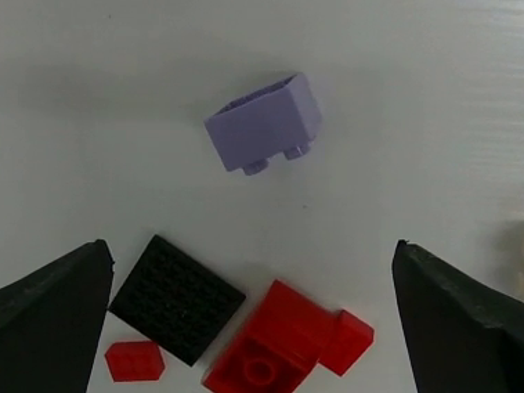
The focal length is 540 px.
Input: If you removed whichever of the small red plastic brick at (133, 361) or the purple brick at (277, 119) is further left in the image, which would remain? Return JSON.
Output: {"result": "the purple brick"}
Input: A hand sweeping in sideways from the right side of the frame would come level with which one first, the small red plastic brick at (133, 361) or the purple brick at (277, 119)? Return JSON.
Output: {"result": "the purple brick"}
